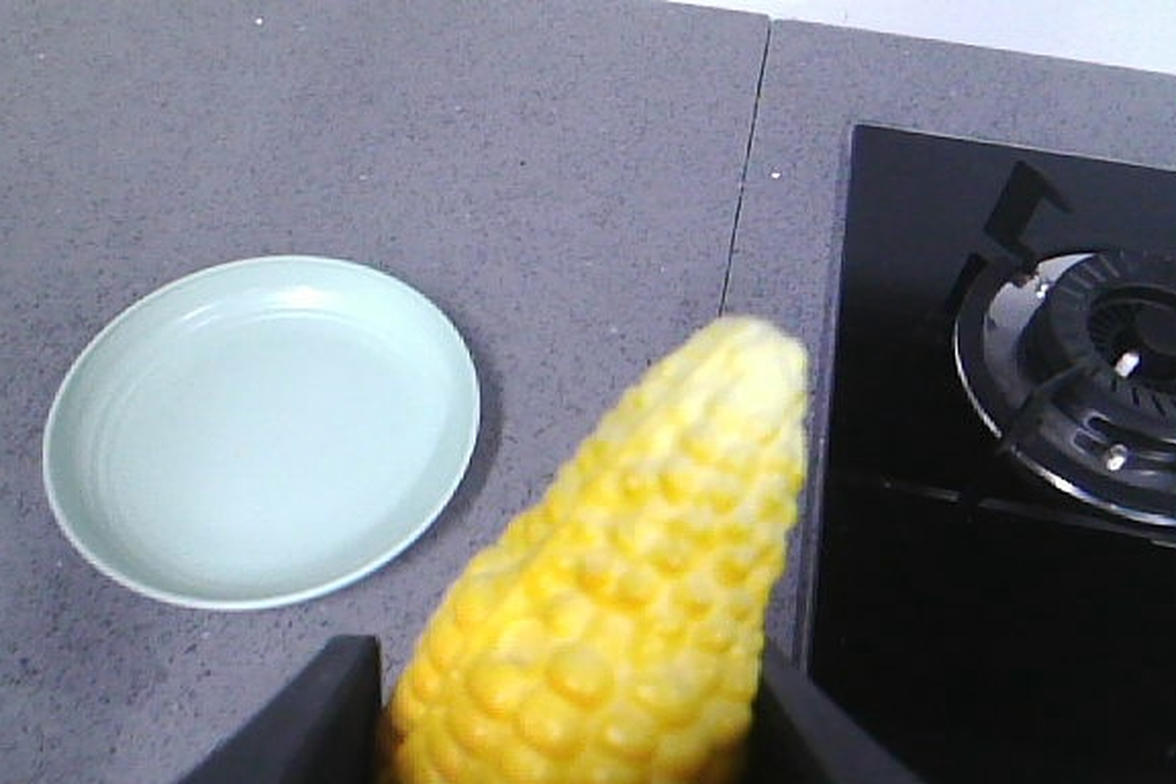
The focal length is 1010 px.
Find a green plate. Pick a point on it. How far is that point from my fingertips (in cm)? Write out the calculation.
Where the fingertips would meet: pixel (551, 712), depth ≈ 12.0 cm
Green plate: pixel (264, 427), depth ≈ 48.8 cm
Ahead = object depth − fingertip depth = 48.8 − 12.0 = 36.8 cm
Right of the fingertips ≈ -13.8 cm
Down from the fingertips ≈ -4.6 cm
Straight-line distance = √(ahead² + right² + down²) = √(36.8² + (-13.8)² + (-4.6)²) = 39.6 cm
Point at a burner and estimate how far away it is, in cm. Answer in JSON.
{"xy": [1107, 376], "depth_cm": 47.9}
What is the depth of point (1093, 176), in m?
0.604
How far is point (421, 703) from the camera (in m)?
0.098
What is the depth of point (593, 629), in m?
0.101
